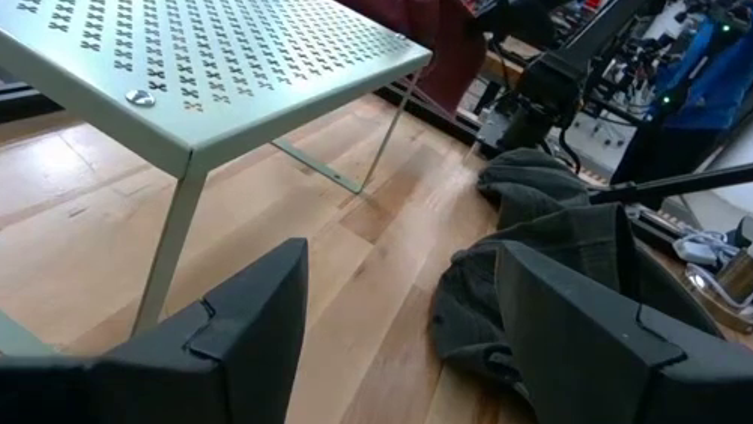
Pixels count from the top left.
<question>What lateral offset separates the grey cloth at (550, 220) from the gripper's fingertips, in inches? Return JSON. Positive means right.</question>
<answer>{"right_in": 6.2}</answer>
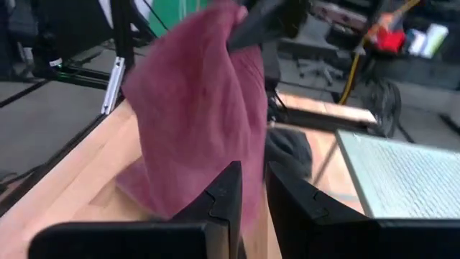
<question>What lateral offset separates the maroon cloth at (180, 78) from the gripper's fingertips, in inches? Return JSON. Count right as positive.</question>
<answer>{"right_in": -2.1}</answer>
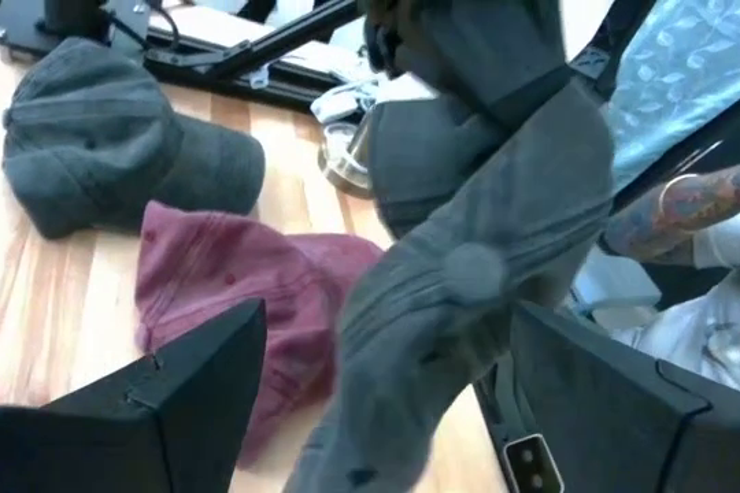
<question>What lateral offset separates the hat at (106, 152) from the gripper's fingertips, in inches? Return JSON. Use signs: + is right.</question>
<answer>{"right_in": -7.9}</answer>
